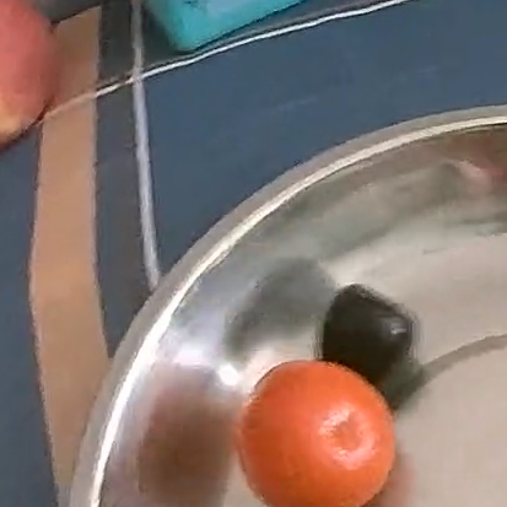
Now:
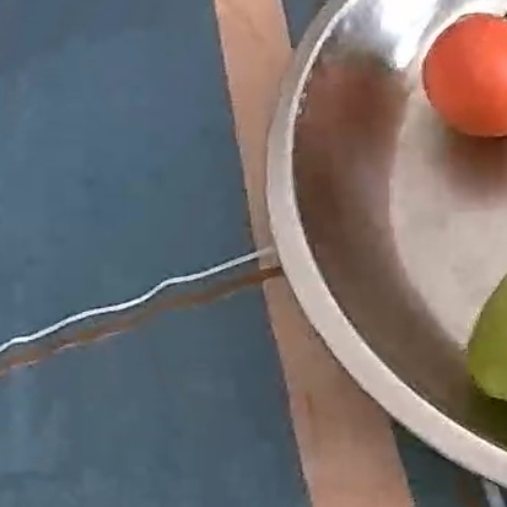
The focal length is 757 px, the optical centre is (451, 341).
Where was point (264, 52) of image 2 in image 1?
[81, 360]
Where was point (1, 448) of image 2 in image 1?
out of view
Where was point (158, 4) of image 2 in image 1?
out of view
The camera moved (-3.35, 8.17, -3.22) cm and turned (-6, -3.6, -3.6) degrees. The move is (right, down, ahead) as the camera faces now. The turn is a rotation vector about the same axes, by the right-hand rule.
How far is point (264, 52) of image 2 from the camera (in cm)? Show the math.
Same point in image 1: (81, 360)
Lens distortion: too large to triangulate
Estimated depth ≈ 25.6 cm
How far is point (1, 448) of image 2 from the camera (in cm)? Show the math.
Same point in image 1: out of view, so can't triangulate
Estimated depth ≈ 20.5 cm
